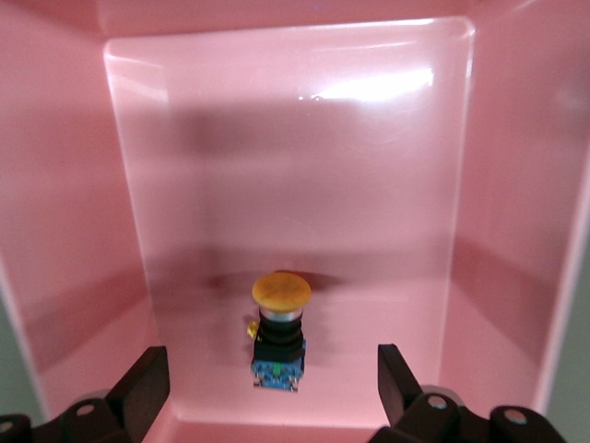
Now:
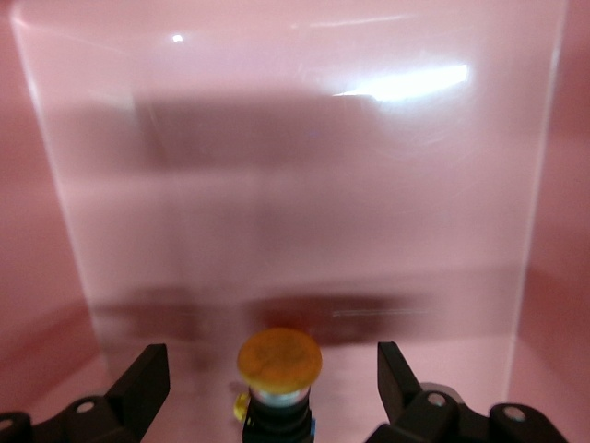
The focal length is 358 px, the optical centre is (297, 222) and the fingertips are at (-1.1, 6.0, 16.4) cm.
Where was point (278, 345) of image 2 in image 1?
[281, 281]
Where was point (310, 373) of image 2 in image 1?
[302, 298]
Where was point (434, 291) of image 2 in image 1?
[392, 249]
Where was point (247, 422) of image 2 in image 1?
[257, 339]
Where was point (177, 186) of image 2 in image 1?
[211, 168]
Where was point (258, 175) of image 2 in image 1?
[270, 161]
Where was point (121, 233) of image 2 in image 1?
[169, 203]
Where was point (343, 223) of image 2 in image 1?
[329, 198]
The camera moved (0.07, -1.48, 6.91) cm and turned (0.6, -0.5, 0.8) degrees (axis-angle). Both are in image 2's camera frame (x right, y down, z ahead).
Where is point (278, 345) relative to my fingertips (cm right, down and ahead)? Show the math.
In image 1: (281, 281)
Lens distortion: small
Without the rotation = (281, 281) rotated by (-0.6, 0.5, -0.8) degrees = (285, 285)
Disparity in y = 285 - 345 = -60 px
Pixels from centre = 285 - 222 = 63 px
Depth = (focal length * move down - pixels from centre * move ahead) / disparity = (358 * (-1.48) - 63 * 6.91) / (-60) = (-529.84 - 435.33) / (-60) = -965.17 / (-60) = 16.1 cm
Right of the camera = (x - centre x) * depth / focal length = (278 - 297) * 16.1 / 358 = -0.9 cm
Down from the camera = (y - centre y) * depth / focal length = (345 - 222) * 16.1 / 358 = 5.5 cm
Offset = (right, down, depth) - fingertips = (-0.9, 5.5, 16.1) - (-1.1, 6.0, 16.4) = (0.2, -0.5, -0.3) cm
Would the fingertips close on that exact spot? yes
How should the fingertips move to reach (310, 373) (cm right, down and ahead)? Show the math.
In image 1: (302, 298)
Lens distortion: small
Without the rotation = (302, 298) rotated by (-0.6, 0.5, -0.8) degrees = (306, 302)
Disparity in y = 302 - 373 = -71 px
Pixels from centre = 302 - 222 = 80 px
Depth = (focal length * move down - pixels from centre * move ahead) / disparity = (358 * (-1.48) - 80 * 6.91) / (-71) = (-529.84 - 552.8) / (-71) = -1082.64 / (-71) = 15.2 cm
Right of the camera = (x - centre x) * depth / focal length = (310 - 297) * 15.2 / 358 = 0.6 cm
Down from the camera = (y - centre y) * depth / focal length = (373 - 222) * 15.2 / 358 = 6.4 cm
Offset = (right, down, depth) - fingertips = (0.6, 6.4, 15.2) - (-1.1, 6.0, 16.4) = (1.7, 0.4, -1.2) cm
Would the fingertips close on that exact spot? yes
